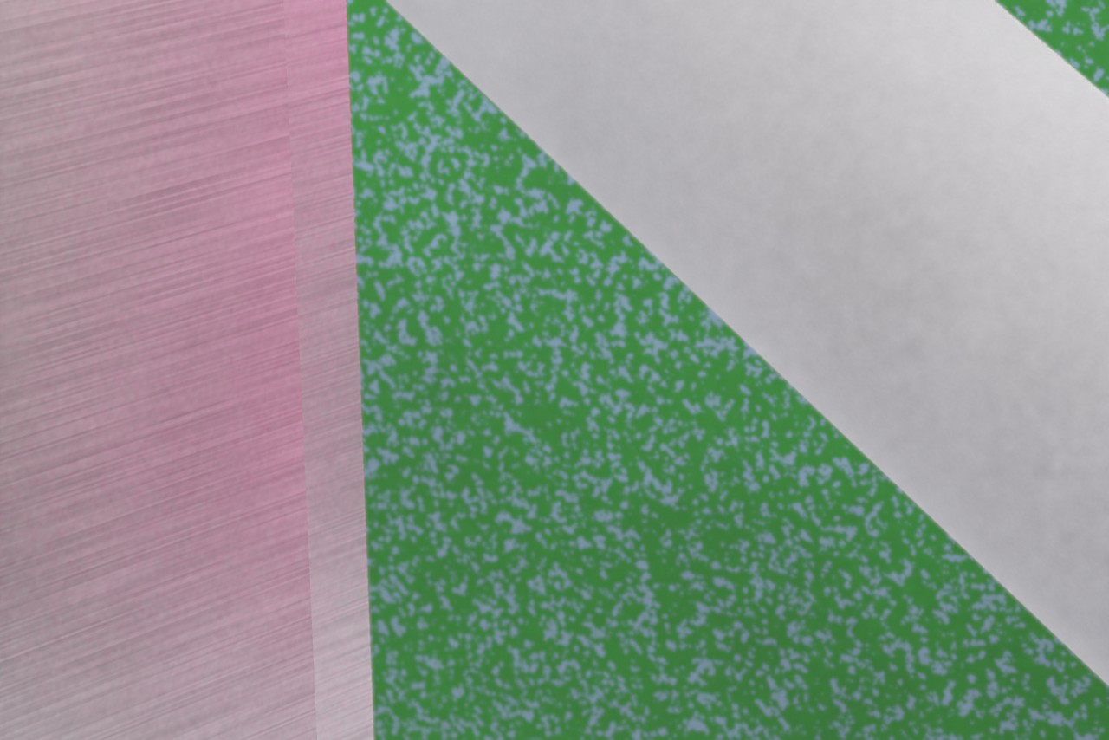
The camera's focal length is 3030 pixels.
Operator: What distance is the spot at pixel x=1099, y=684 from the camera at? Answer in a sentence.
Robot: The spot at pixel x=1099, y=684 appears at a camera distance of 78.4 cm.
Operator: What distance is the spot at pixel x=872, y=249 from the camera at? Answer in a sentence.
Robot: The spot at pixel x=872, y=249 appears at a camera distance of 43.0 cm.
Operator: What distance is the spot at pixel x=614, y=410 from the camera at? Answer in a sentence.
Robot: The spot at pixel x=614, y=410 appears at a camera distance of 83.5 cm.
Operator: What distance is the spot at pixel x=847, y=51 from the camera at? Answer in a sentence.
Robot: The spot at pixel x=847, y=51 appears at a camera distance of 43.7 cm.
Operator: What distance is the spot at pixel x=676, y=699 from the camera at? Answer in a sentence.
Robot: The spot at pixel x=676, y=699 appears at a camera distance of 85.6 cm.
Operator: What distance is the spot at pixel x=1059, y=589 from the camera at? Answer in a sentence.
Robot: The spot at pixel x=1059, y=589 appears at a camera distance of 42.6 cm.
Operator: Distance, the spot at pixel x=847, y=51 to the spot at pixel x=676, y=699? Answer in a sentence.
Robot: The actual distance between the spot at pixel x=847, y=51 and the spot at pixel x=676, y=699 is close to 44.2 cm.
